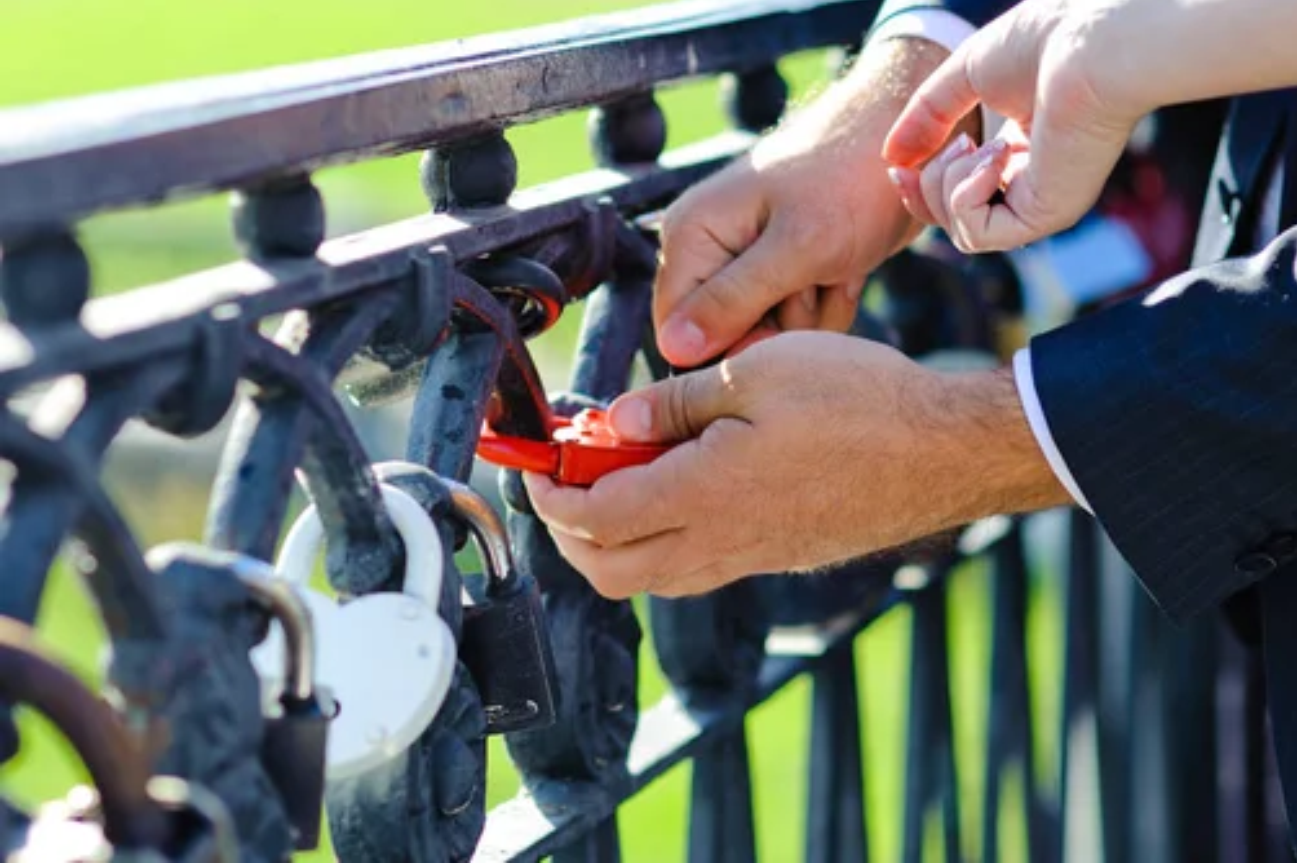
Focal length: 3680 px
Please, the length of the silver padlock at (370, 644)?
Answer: 0.11 m
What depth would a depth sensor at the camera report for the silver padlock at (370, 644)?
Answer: 1.41 m
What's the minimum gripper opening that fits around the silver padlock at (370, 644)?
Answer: 0.07 m
